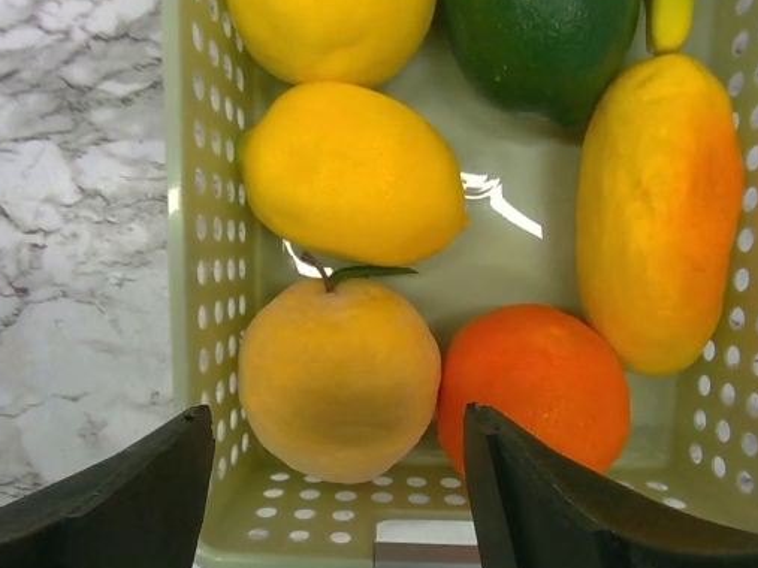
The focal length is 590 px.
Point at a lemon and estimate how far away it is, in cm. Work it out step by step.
Position in the image: (350, 175)
Edges: (245, 144), (464, 202)
Span in the image = √((464 − 245)² + (202 − 144)²) = 227 px
Real span ≈ 8.1 cm
Depth = focal length × real span / span in the image = 590 × 8.1 / 227 = 21.1 cm
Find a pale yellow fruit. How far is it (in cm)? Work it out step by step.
Position in the image: (340, 365)
Edges: (239, 380), (438, 380)
Span in the image = 438 − 239 = 199 px
Real span ≈ 7.1 cm
Depth = focal length × real span / span in the image = 590 × 7.1 / 199 = 21.1 cm
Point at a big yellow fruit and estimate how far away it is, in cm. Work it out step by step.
Position in the image: (663, 166)
Edges: (640, 372), (675, 54)
Span in the image = √((675 − 640)² + (372 − 54)²) = 320 px
Real span ≈ 11.5 cm
Depth = focal length × real span / span in the image = 590 × 11.5 / 320 = 21.2 cm
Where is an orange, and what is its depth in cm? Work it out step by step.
Position in the image: (527, 360)
Edges: (439, 389), (626, 387)
Span in the image = √((626 − 439)² + (389 − 387)²) = 187 px
Real span ≈ 6.7 cm
Depth = focal length × real span / span in the image = 590 × 6.7 / 187 = 21.1 cm
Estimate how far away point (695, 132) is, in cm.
19.6
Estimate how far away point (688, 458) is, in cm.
25.2
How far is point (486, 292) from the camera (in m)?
0.26
